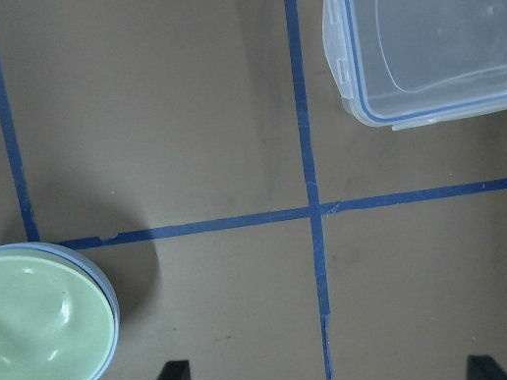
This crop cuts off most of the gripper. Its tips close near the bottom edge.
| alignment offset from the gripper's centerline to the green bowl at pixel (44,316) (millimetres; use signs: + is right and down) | -225, 65 |
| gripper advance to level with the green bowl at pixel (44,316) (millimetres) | 226 |
